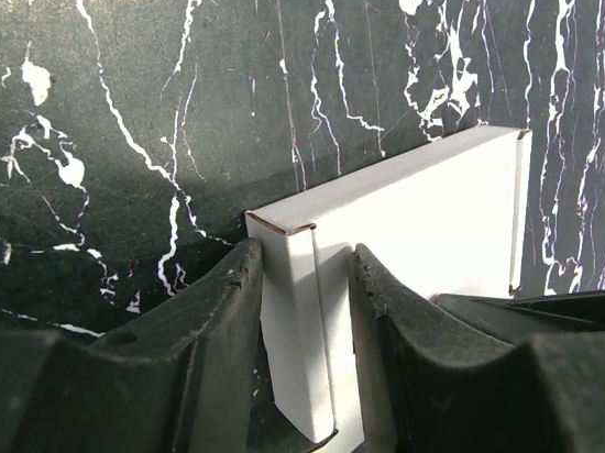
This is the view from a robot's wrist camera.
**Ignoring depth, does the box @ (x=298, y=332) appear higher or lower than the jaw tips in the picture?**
In the picture, the box @ (x=298, y=332) appears lower than the jaw tips.

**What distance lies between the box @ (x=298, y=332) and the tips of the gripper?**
Looks like 2.5 cm.

